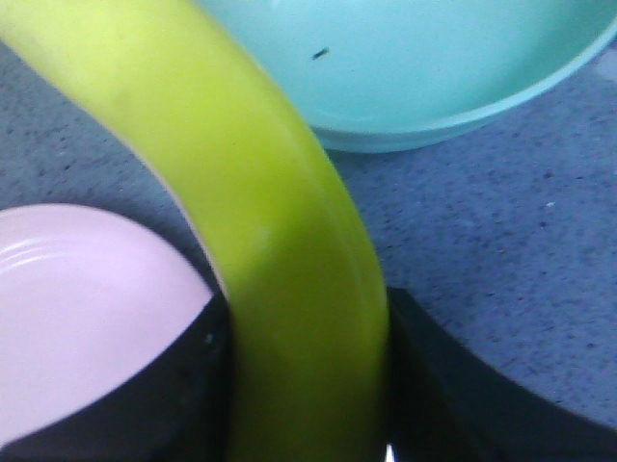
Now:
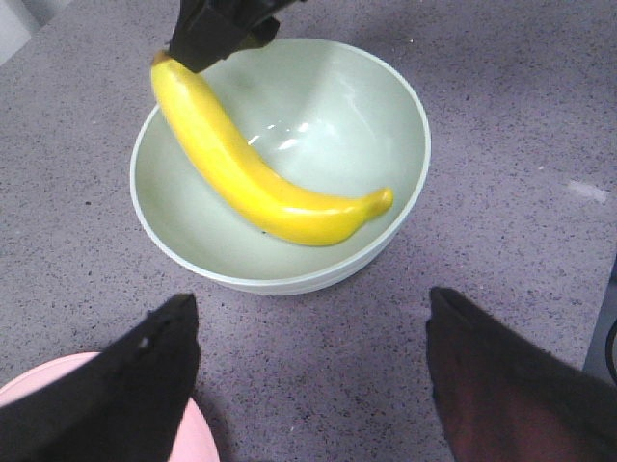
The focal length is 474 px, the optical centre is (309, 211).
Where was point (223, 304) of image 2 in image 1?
hidden
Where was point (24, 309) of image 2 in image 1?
out of view
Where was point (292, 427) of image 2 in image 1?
hidden
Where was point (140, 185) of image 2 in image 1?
out of view
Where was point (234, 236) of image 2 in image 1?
[277, 66]
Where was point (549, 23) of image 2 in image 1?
out of view
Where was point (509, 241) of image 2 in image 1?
out of view
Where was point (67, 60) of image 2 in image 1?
out of view
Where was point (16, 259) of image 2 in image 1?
out of view
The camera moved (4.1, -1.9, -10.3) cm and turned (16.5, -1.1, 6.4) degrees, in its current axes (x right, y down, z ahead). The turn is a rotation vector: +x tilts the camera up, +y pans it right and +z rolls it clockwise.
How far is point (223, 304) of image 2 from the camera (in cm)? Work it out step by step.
Match in image 1: hidden, so can't triangulate
Depth ≈ 35.3 cm
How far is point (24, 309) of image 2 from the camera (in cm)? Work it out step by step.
Match in image 1: out of view, so can't triangulate
Depth ≈ 36.7 cm
